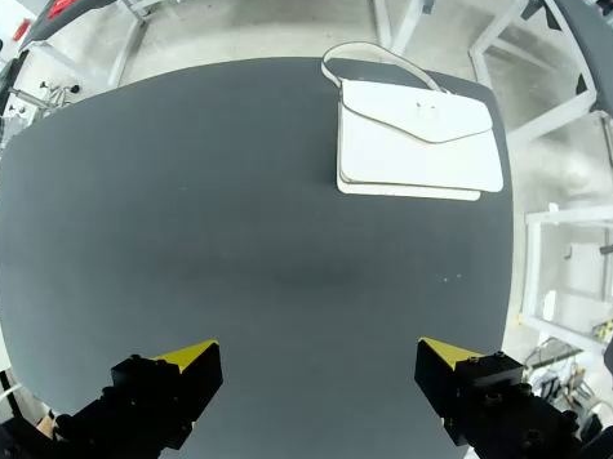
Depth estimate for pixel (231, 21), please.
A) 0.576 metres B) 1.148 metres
B)
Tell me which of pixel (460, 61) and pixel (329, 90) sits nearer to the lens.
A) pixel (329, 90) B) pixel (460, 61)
A)
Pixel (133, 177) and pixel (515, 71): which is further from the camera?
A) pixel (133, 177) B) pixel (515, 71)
B)
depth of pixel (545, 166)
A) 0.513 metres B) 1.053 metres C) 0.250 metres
B)
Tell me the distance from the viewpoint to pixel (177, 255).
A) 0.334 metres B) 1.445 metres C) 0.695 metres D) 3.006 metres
A)
